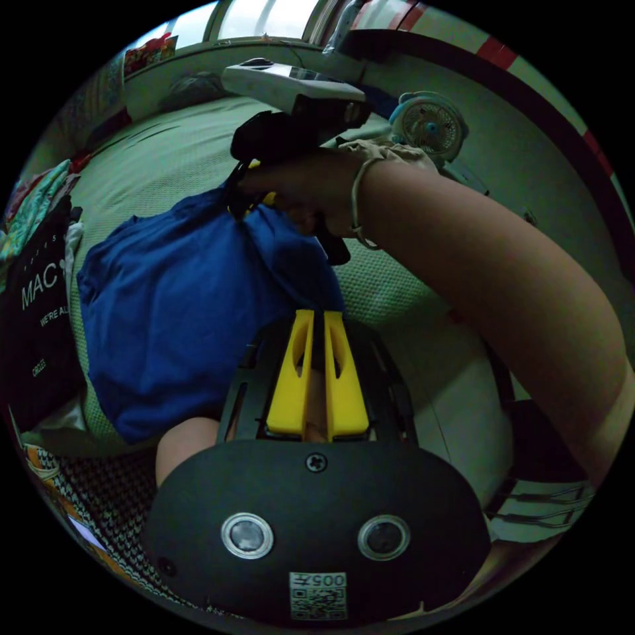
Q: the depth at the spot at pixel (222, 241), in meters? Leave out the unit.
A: 0.274
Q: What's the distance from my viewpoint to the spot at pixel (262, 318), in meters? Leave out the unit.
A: 0.256
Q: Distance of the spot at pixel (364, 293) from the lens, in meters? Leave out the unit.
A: 0.324
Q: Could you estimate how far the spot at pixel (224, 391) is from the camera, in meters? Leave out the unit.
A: 0.233
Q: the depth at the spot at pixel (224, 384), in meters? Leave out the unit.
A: 0.234
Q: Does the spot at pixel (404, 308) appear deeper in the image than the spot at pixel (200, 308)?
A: Yes
